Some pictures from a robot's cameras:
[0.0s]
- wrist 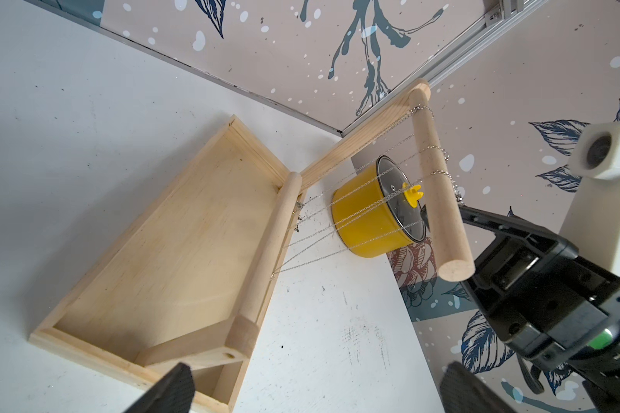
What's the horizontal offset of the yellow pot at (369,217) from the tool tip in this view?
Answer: Close to 9.4 cm to the right.
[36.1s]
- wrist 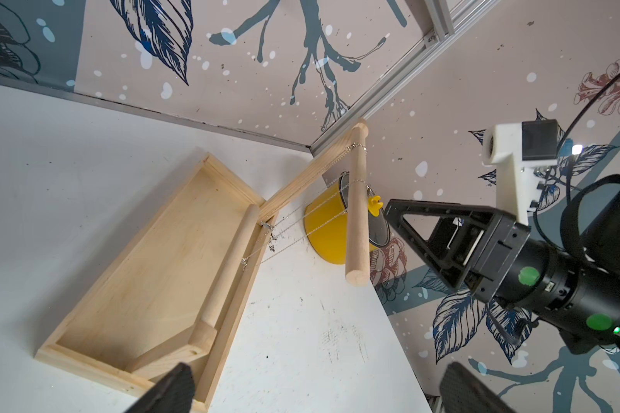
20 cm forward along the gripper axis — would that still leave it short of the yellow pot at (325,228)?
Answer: Yes.
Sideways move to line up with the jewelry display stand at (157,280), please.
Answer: Close to 19.3 cm to the left.
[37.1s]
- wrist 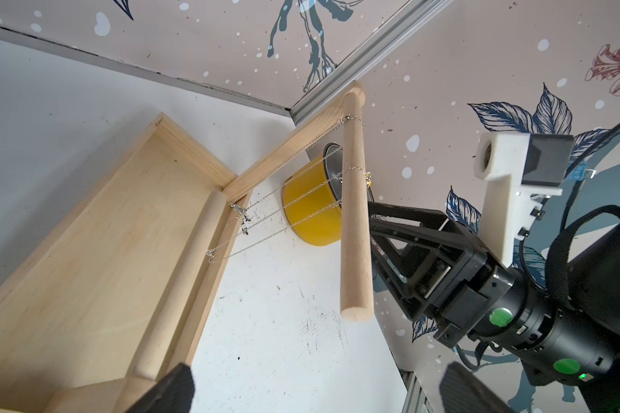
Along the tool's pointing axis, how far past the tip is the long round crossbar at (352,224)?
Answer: It's 7.8 cm.
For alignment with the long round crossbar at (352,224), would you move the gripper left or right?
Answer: Right, that's it.
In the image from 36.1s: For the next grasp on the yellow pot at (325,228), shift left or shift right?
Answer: Going by the photo, right.
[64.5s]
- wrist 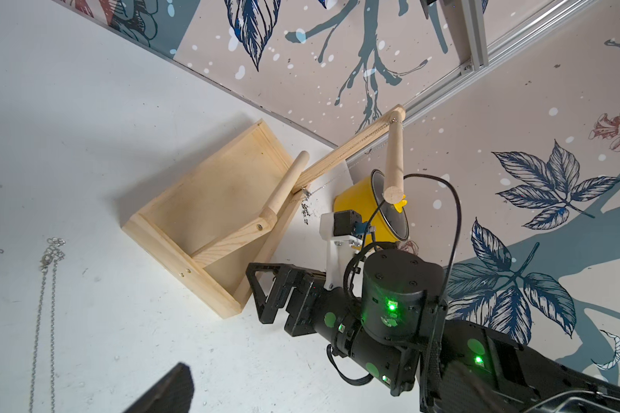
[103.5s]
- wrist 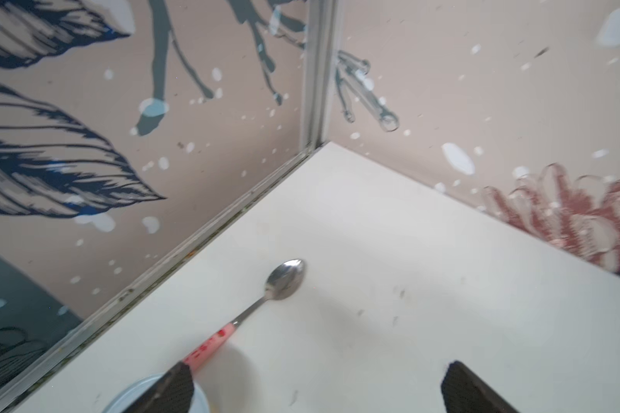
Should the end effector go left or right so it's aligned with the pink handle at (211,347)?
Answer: Left, judging by the image.
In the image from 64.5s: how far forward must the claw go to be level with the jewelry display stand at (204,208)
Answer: Around 27.1 cm forward.
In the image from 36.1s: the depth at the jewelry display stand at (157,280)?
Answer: It's about 31.5 cm away.
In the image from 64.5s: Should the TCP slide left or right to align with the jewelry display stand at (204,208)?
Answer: Left, that's it.
